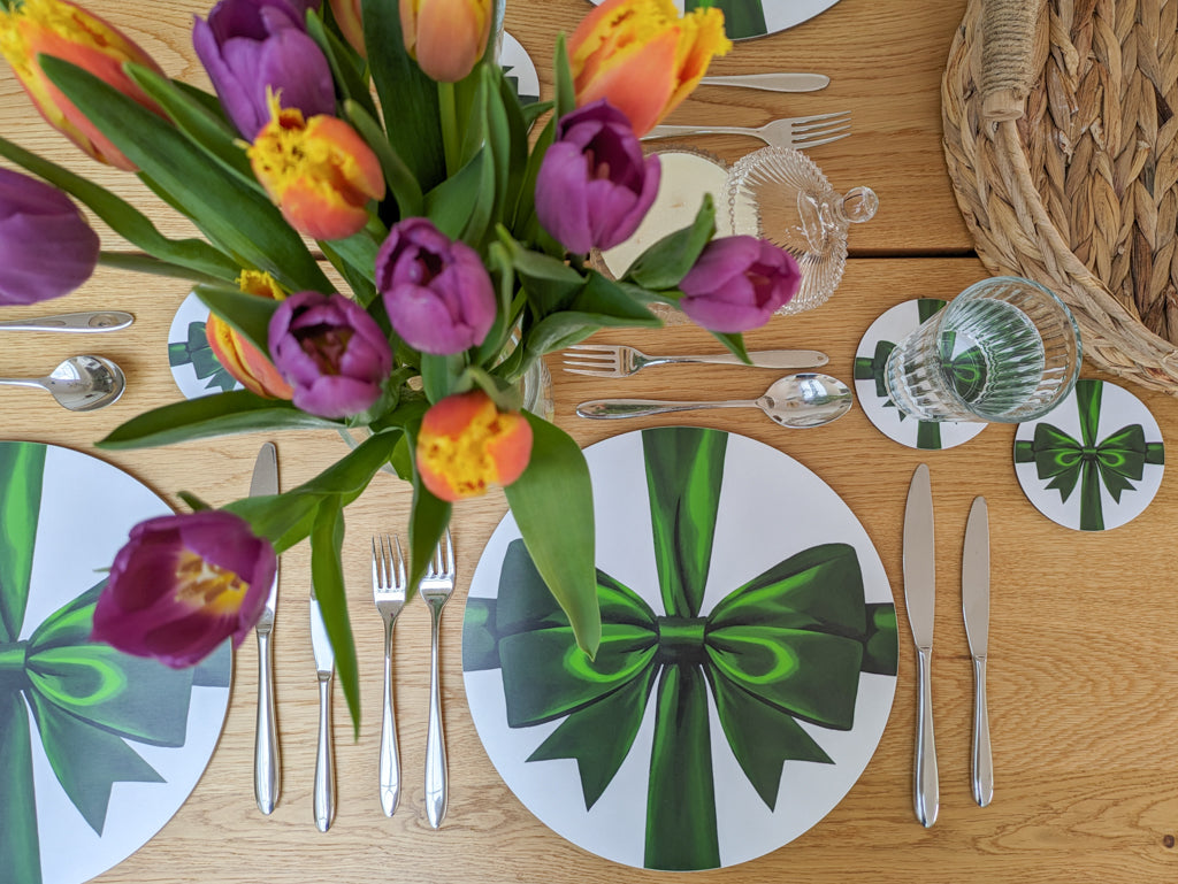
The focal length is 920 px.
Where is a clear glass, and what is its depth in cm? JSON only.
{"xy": [988, 356], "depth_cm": 65.0}
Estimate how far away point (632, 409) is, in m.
0.62
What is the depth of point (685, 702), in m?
0.60
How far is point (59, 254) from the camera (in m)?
0.35
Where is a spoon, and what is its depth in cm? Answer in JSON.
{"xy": [775, 402], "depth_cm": 61.9}
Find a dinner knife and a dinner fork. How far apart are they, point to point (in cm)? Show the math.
Dinner knife: at (264, 658), depth ≈ 59.2 cm
Dinner fork: at (434, 733), depth ≈ 59.1 cm
Offset across the image ≈ 11.9 cm
Depth offset = 59.2 - 59.1 = 0.1 cm
Total distance = √(offset across the image² + depth offset²) = √(11.9² + 0.1²) = 11.9 cm
